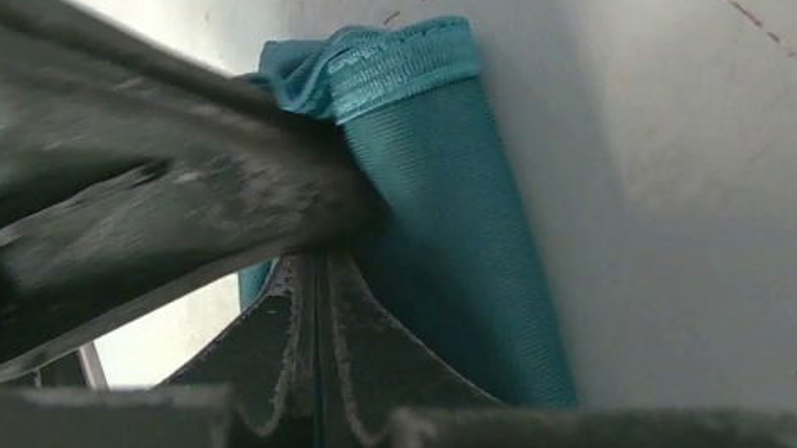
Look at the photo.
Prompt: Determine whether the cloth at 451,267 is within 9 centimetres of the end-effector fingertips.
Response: yes

